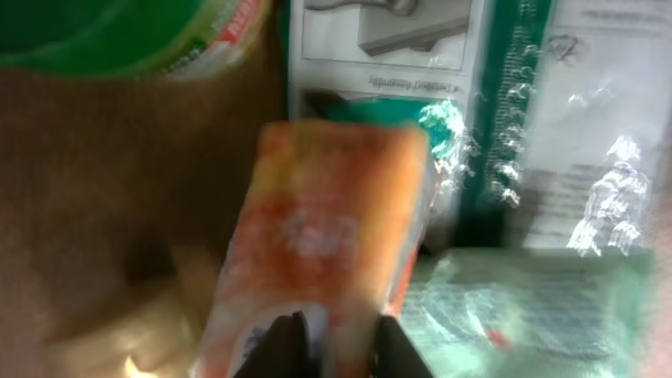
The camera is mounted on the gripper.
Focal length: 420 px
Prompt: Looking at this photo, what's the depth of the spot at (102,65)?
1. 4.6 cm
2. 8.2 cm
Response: 2

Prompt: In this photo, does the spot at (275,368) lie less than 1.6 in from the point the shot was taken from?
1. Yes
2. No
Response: 2

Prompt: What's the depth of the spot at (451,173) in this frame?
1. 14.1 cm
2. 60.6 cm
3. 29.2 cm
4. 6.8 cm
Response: 1

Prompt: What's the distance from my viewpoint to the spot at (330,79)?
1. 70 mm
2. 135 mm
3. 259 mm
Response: 2

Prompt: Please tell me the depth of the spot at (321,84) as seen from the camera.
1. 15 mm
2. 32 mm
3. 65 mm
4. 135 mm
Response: 4

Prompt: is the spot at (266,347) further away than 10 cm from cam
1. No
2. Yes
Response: 1

